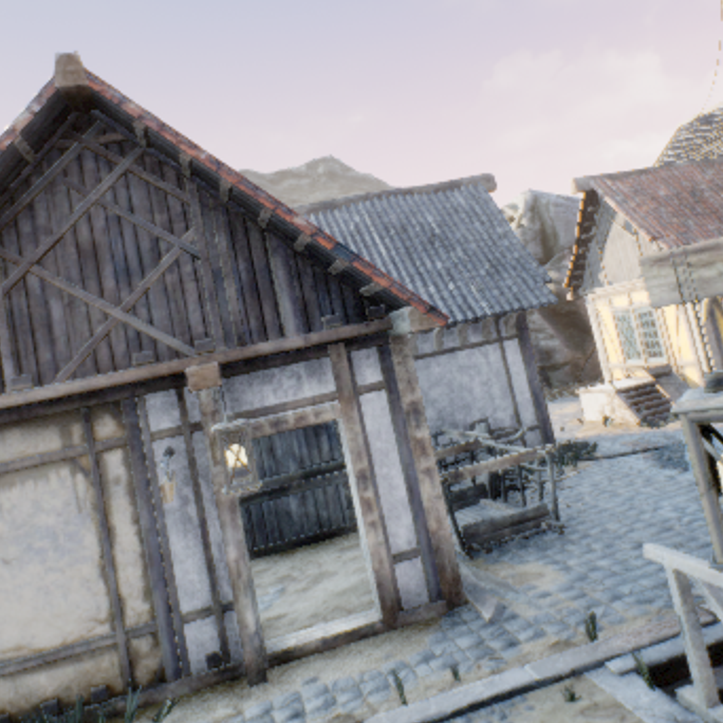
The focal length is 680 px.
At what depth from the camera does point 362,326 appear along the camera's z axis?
7070mm

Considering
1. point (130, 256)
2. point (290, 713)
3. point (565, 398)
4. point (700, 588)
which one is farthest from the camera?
point (565, 398)

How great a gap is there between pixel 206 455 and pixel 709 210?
14187 mm

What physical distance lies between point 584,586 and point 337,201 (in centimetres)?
943

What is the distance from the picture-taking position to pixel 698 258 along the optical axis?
2317 mm

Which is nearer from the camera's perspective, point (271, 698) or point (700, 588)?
point (700, 588)

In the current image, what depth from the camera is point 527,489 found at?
11.8 metres

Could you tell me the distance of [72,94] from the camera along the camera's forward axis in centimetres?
602

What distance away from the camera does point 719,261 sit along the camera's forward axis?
2.29 meters

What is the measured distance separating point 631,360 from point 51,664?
1487 centimetres

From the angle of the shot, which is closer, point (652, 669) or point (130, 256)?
point (652, 669)

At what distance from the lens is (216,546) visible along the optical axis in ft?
23.0

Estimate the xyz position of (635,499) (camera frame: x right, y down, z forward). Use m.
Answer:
(3.84, 1.87, 9.99)

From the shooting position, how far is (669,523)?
346 inches

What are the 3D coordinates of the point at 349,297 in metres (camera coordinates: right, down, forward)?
(-0.13, -0.71, 7.10)

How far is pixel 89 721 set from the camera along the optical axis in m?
6.69

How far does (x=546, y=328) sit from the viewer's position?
22892mm

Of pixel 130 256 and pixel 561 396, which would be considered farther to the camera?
pixel 561 396

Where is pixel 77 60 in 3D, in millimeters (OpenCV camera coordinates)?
(-2629, -2786, 5854)

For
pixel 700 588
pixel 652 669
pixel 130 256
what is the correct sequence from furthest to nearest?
pixel 130 256 > pixel 652 669 > pixel 700 588

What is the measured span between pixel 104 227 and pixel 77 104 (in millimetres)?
1225

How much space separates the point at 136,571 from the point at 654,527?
608cm

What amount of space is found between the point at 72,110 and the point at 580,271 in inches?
590
